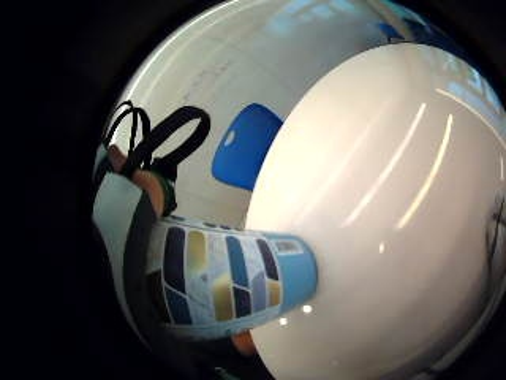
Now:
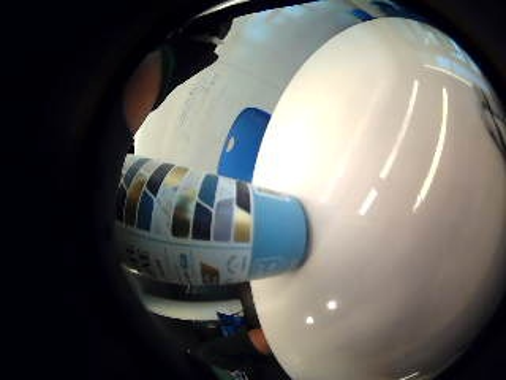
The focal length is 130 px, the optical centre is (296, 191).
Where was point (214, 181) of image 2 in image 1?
moved
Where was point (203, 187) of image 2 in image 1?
moved
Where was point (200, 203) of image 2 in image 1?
moved
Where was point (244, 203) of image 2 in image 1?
moved
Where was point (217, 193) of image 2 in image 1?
moved
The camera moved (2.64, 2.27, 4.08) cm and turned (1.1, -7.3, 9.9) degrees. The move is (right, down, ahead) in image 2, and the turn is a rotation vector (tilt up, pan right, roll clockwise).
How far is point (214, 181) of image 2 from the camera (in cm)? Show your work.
Same point in image 1: it moved, so can't triangulate
Depth by eye ≈ 6.7 cm
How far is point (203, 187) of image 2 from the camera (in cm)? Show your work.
Same point in image 1: it moved, so can't triangulate
Depth by eye ≈ 6.0 cm
